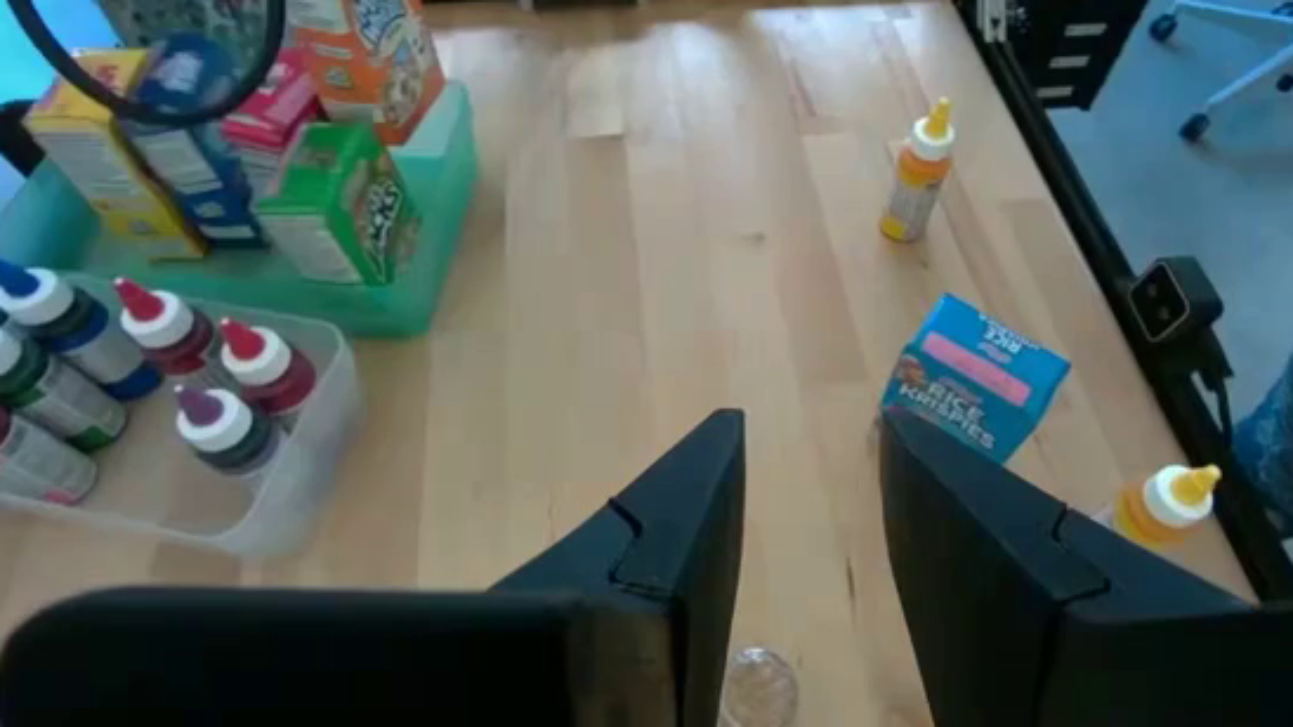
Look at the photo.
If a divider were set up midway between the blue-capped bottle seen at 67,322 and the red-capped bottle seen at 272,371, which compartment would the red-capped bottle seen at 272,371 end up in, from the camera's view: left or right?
right

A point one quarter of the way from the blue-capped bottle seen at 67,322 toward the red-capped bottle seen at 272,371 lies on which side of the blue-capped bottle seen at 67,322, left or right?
right

